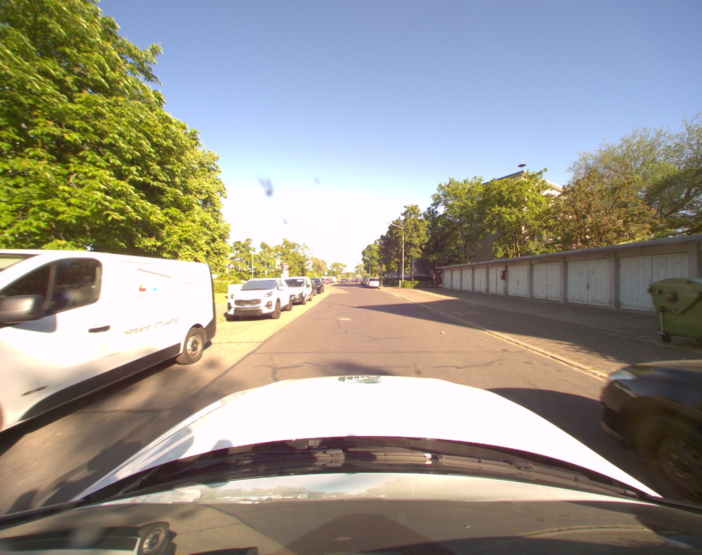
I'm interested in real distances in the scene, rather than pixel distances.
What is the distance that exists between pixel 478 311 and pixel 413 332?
6070mm

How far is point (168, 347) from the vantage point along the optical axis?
4.26 metres

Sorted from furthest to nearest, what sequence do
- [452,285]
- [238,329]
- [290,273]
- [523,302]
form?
[290,273], [452,285], [523,302], [238,329]

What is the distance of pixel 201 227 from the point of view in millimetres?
10587

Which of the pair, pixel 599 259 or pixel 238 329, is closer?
pixel 238 329

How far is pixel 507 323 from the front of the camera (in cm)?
864

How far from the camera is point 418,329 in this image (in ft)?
25.9

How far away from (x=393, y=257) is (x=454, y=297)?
2027cm

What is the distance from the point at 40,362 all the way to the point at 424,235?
38227 mm

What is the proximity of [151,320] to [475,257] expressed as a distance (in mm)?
39768

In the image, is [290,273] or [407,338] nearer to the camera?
[407,338]

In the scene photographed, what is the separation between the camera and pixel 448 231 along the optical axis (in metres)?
39.7

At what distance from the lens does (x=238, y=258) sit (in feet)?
171

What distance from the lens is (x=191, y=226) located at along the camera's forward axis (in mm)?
10021

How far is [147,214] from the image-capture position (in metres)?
7.98

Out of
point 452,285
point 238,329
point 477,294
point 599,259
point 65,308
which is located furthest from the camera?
point 452,285

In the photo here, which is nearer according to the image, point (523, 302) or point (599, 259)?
point (599, 259)

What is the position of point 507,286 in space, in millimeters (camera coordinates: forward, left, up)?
(20473, -11810, -835)

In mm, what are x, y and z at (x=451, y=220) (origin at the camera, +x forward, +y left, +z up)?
(39821, -14485, 8333)

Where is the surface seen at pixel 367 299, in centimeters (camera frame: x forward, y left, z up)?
(1918, -84, -166)

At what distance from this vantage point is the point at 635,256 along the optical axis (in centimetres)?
1128

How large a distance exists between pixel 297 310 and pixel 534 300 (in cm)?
1425

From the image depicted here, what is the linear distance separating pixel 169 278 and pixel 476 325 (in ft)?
27.8
